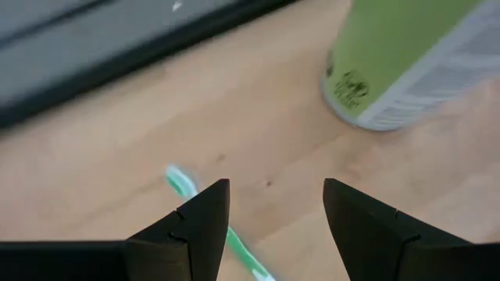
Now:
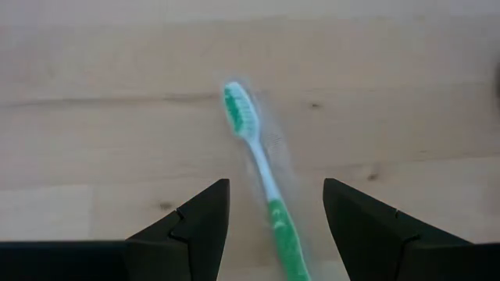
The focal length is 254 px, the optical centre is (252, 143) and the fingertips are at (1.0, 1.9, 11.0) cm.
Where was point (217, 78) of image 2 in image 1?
[159, 168]
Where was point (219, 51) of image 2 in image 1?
[154, 151]
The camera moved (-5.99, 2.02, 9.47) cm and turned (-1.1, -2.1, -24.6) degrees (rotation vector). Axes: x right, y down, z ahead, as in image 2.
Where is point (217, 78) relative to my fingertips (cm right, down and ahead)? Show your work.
Same point in image 1: (159, 168)
Lens distortion: small
With the camera's turn undone = (159, 168) rotated by (1.1, 2.1, 24.6) degrees = (168, 124)
Disparity in x = 168 − 217 = -49 px
Pixels from centre = 168 − 252 = -84 px
Depth = (focal length × move right − pixels from centre × move ahead) ÷ disparity = (254 × (-5.99) − (-84) × 9.47) ÷ (-49) = (-1521.46 − (-795.48)) ÷ (-49) = -725.98 ÷ (-49) = 14.8 cm
Right of the camera = (x − centre x) × depth ÷ focal length = (217 − 252) × 14.8 ÷ 254 = -2.0 cm
Down from the camera = (y − centre y) × depth ÷ focal length = (78 − 143) × 14.8 ÷ 254 = -3.8 cm
From the fingertips = (right, down, depth) − fingertips = (-2.0, -3.8, 14.8) − (1.0, 1.9, 11.0) = (-3.0, -5.7, 3.8) cm
Would the fingertips close on that exact spot? no
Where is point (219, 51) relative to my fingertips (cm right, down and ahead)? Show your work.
Same point in image 1: (154, 151)
Lens distortion: small
With the camera's turn undone = (154, 151) rotated by (1.1, 2.1, 24.6) degrees = (171, 107)
Disparity in y = 107 − 51 = 56 px
Pixels from centre = 107 − 143 = -36 px
Depth = (focal length × move down − pixels from centre × move ahead) ÷ disparity = (254 × 2.02 − (-36) × 9.47) ÷ 56 = (513.08 − (-340.92)) ÷ 56 = 854 ÷ 56 = 15.2 cm
Right of the camera = (x − centre x) × depth ÷ focal length = (219 − 252) × 15.2 ÷ 254 = -2.0 cm
Down from the camera = (y − centre y) × depth ÷ focal length = (51 − 143) × 15.2 ÷ 254 = -5.5 cm
From the fingertips = (right, down, depth) − fingertips = (-2.0, -5.5, 15.2) − (1.0, 1.9, 11.0) = (-3.0, -7.4, 4.2) cm
Would the fingertips close on that exact spot? no
